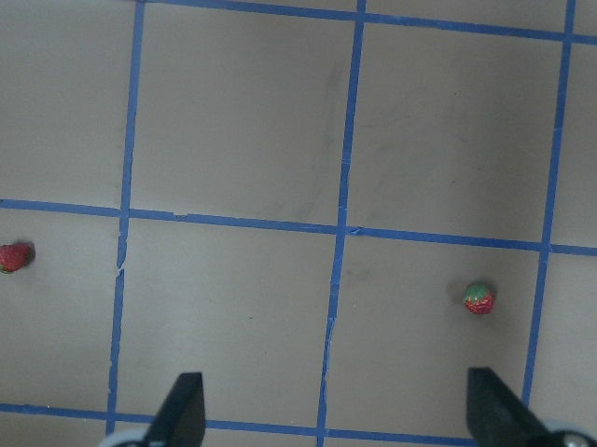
camera range to pixel (x=508, y=320) - 499 mm
camera range to pixel (x=464, y=209) - 490 mm
camera range to pixel (x=292, y=388) - 499 mm
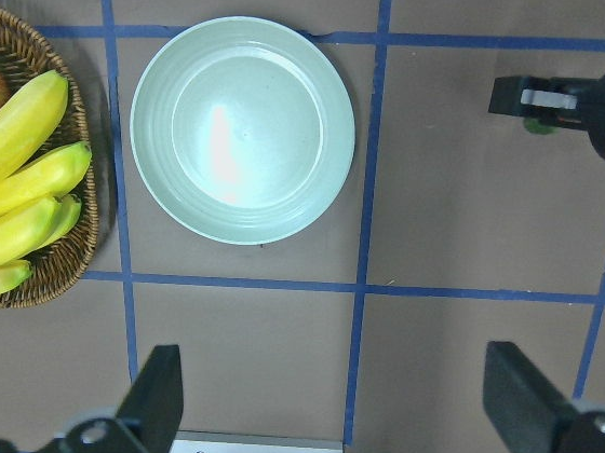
camera range to pixel (x=304, y=342) - 530 mm
camera range to pixel (x=176, y=191) - 467 mm
camera range to pixel (x=81, y=390) - 559 mm
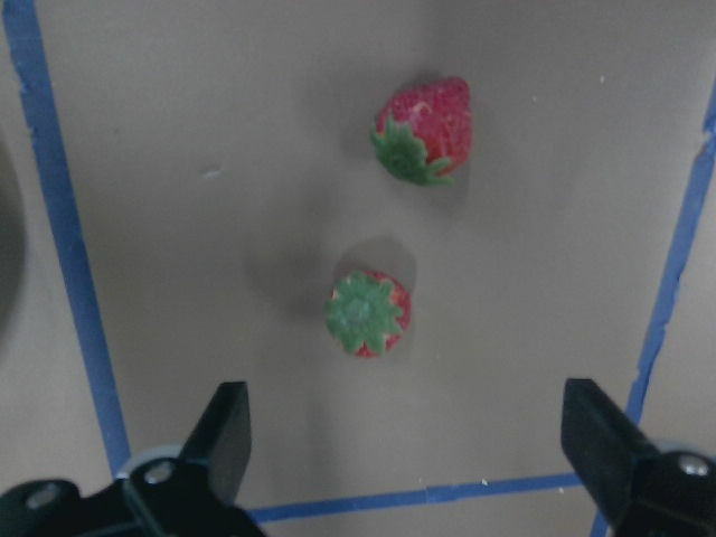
camera range to pixel (x=680, y=273) - 224 mm
camera range to pixel (x=103, y=206) - 178 mm
camera range to pixel (x=93, y=434) - 215 mm
